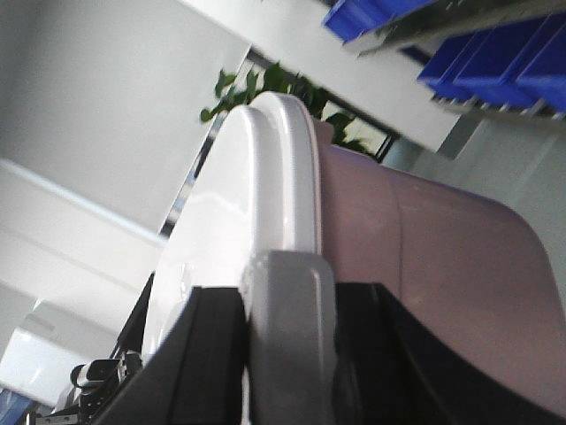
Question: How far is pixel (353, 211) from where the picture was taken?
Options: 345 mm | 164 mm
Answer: 164 mm

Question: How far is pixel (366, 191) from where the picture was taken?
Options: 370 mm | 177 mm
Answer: 177 mm

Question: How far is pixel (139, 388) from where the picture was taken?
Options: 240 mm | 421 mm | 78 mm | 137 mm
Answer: 78 mm

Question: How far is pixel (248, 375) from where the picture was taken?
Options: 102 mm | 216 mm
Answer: 102 mm

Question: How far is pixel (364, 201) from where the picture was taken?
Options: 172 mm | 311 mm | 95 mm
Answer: 172 mm

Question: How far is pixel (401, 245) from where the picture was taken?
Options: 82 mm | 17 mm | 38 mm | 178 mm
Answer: 178 mm

